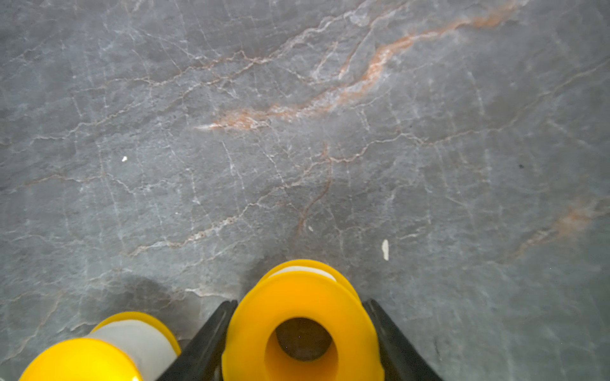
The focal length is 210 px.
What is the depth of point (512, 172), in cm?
10.2
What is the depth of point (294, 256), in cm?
10.5
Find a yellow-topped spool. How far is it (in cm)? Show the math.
Position in the image: (303, 289)
Edge pixels: (231, 320), (370, 320)
Size in the image = 370 - 231 = 139 px
Real size ≈ 5.1 cm
Depth = focal length · real size / size in the image = 210 · 5.1 / 139 = 7.7 cm
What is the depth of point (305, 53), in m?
0.115
